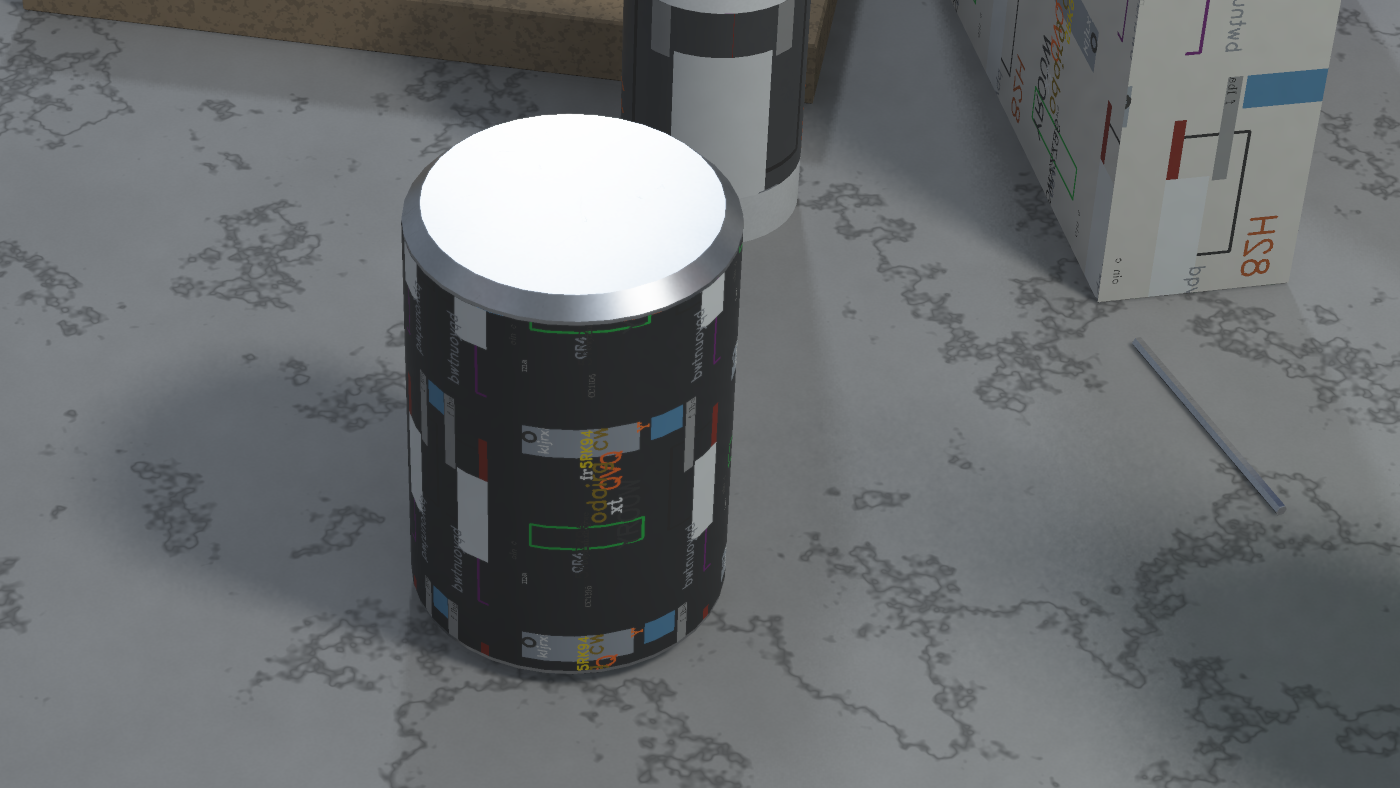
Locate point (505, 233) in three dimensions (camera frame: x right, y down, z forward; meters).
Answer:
(-0.041, -0.034, 0.699)

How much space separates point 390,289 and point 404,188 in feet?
0.148

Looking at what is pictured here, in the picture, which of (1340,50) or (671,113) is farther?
(1340,50)

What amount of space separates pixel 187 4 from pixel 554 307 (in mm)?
304

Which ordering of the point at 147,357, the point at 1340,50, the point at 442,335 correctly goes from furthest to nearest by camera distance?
1. the point at 1340,50
2. the point at 147,357
3. the point at 442,335

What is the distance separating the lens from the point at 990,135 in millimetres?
926

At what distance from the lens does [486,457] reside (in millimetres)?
712

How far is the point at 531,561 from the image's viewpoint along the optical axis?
0.726 m

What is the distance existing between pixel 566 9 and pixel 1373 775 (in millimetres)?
334

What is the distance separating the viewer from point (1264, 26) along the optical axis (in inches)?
32.28

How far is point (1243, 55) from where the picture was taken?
82.4cm

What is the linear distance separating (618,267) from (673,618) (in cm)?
9.8

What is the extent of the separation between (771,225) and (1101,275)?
0.091 meters

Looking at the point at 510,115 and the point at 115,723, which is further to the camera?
the point at 510,115

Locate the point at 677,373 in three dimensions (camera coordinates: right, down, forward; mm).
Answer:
(-5, -4, 702)

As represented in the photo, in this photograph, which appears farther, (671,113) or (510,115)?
(510,115)

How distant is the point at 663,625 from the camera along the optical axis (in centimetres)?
74.8

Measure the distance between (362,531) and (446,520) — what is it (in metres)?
0.061

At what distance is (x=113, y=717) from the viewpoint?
2.419 feet

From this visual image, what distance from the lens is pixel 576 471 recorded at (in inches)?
27.89

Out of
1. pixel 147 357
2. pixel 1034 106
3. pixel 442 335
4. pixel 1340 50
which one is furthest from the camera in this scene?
pixel 1340 50

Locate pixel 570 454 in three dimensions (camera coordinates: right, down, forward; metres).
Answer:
(-0.028, 0.013, 0.705)

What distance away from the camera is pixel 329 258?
0.871m
